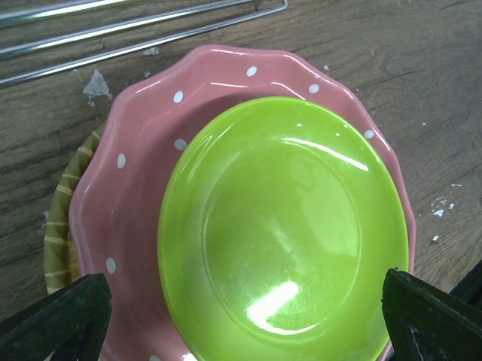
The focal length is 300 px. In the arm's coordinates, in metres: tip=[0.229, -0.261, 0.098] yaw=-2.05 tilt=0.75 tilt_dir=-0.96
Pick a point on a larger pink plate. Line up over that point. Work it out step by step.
Larger pink plate: pixel (158, 114)
Going straight down, the gripper lands at: (210, 278)
Error right in the image ≈ -0.026 m
Error up in the image ≈ 0.077 m
Image right, in the arm's axes = (cos(yaw), sin(yaw)) = (cos(-2.05), sin(-2.05)) = (-0.461, -0.887)
Image up, in the arm's axes = (-sin(yaw), cos(yaw)) = (0.887, -0.461)
Move = error right × image right + error up × image up = -0.026 × (-0.461, -0.887) + 0.077 × (0.887, -0.461) = (0.080, -0.012) m
Goal = tip + move = (0.229, -0.261) + (0.080, -0.012) = (0.309, -0.273) m
Distance to move = √(0.080² + (-0.012)²) = 0.081 m
Already lined up (within 0.02 m)? 0.081 ≥ 0.02, so no
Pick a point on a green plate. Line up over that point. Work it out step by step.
Green plate: pixel (282, 233)
Going straight down, the gripper lands at: (210, 278)
Error right in the image ≈ 0.040 m
Error up in the image ≈ 0.021 m
Image right, in the arm's axes = (cos(yaw), sin(yaw)) = (cos(-2.05), sin(-2.05)) = (-0.461, -0.887)
Image up, in the arm's axes = (-sin(yaw), cos(yaw)) = (0.887, -0.461)
Move = error right × image right + error up × image up = 0.040 × (-0.461, -0.887) + 0.021 × (0.887, -0.461) = (0.000, -0.045) m
Goal = tip + move = (0.229, -0.261) + (0.000, -0.045) = (0.229, -0.306) m
Distance to move = √(0.000² + (-0.045)²) = 0.045 m
Already lined up (within 0.02 m)? 0.045 ≥ 0.02, so no
